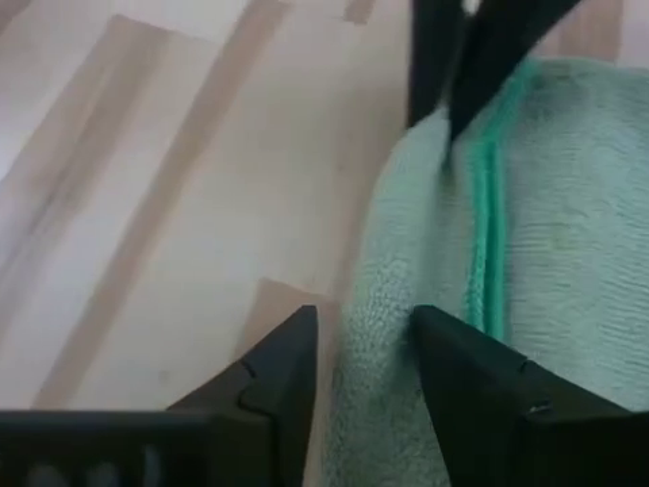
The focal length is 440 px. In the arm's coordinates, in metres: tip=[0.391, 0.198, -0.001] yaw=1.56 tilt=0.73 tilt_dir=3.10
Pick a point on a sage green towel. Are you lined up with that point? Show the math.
Sage green towel: at (615, 148)
Going straight down, the gripper lands at: (363, 324)
Gap right in the image ≈ 0.084 m
Gap up in the image ≈ 0.060 m
Image right, in the arm's axes = (cos(yaw), sin(yaw)) = (cos(1.56), sin(1.56)) = (0.011, 1.000)
Image up, in the arm's axes = (-sin(yaw), cos(yaw)) = (-1.000, 0.011)
Move = gap right * image right + gap up * image up = 0.084 * (0.011, 1.000) + 0.060 * (-1.000, 0.011) = (-0.059, 0.085) m
Target = tip + move = (0.391, 0.198) + (-0.059, 0.085) = (0.332, 0.283) m
Length of the move = sqrt((-0.059)^2 + 0.085^2) = 0.103 m
Lined up (within 0.02 m)? 0.103 >= 0.02, so no
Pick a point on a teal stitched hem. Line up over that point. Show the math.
Teal stitched hem: at (487, 288)
Going straight down, the gripper lands at: (363, 324)
Gap right in the image ≈ 0.036 m
Gap up in the image ≈ 0.011 m
Image right, in the arm's axes = (cos(yaw), sin(yaw)) = (cos(1.56), sin(1.56)) = (0.011, 1.000)
Image up, in the arm's axes = (-sin(yaw), cos(yaw)) = (-1.000, 0.011)
Move = gap right * image right + gap up * image up = 0.036 * (0.011, 1.000) + 0.011 * (-1.000, 0.011) = (-0.011, 0.036) m
Target = tip + move = (0.391, 0.198) + (-0.011, 0.036) = (0.380, 0.234) m
Length of the move = sqrt((-0.011)^2 + 0.036^2) = 0.038 m
Already lined up (within 0.02 m)? 0.038 >= 0.02, so no
